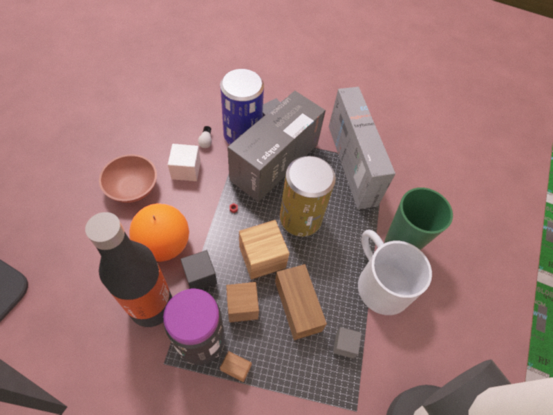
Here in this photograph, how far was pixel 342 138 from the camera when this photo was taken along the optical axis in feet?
2.29

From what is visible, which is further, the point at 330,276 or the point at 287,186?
the point at 330,276

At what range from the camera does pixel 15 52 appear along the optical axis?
80.6 cm

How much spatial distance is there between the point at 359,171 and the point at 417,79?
1.054 feet

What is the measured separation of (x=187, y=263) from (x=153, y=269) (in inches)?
4.49

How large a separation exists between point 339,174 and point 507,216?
281 mm

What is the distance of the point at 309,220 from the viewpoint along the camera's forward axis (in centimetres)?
60.1

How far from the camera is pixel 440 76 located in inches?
33.49

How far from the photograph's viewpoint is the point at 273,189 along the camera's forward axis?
0.69 meters

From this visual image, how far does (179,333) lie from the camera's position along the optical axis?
443 mm

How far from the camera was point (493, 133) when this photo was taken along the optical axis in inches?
30.77

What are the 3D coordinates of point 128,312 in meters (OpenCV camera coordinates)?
(-0.180, 0.129, 0.517)

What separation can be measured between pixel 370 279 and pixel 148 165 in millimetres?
381

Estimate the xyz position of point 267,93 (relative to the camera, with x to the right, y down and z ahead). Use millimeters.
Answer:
(-18, -215, 796)

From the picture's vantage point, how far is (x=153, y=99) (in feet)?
2.52

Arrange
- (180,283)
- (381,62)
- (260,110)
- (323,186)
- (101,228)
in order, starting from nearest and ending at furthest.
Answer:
(101,228)
(323,186)
(180,283)
(260,110)
(381,62)

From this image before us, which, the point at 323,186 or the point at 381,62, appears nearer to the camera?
the point at 323,186
